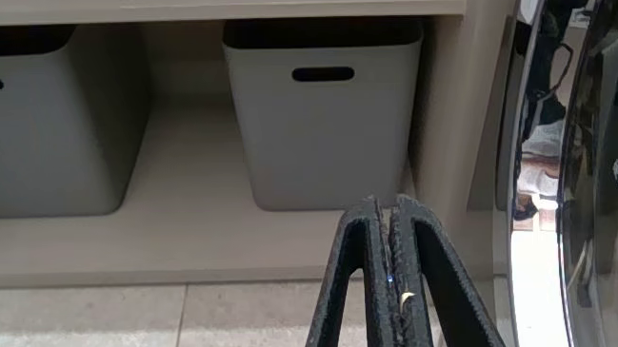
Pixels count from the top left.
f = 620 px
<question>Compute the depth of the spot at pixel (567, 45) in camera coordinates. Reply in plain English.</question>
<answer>From where the picture was taken, the spot at pixel (567, 45) is about 38.8 cm away.</answer>
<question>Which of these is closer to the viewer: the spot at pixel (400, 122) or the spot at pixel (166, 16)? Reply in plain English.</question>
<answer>Looking at the spot at pixel (400, 122) and the spot at pixel (166, 16), what sits nearer the lens is the spot at pixel (166, 16).</answer>
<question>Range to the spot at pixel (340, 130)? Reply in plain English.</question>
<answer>Judging by eye, the spot at pixel (340, 130) is 86.8 cm from the camera.</answer>
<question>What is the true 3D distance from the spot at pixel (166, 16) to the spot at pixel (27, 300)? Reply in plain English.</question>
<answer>Taking depth into account, the spot at pixel (166, 16) and the spot at pixel (27, 300) are 51.6 cm apart.</answer>
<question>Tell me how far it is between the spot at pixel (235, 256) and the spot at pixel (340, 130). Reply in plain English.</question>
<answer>The actual distance between the spot at pixel (235, 256) and the spot at pixel (340, 130) is close to 24.5 cm.</answer>
